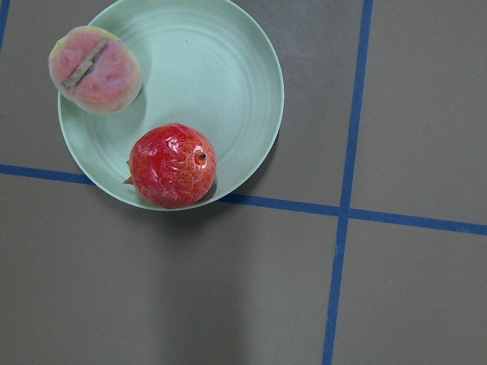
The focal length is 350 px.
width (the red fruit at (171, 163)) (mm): 76
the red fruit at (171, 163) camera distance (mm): 303
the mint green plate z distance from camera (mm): 381
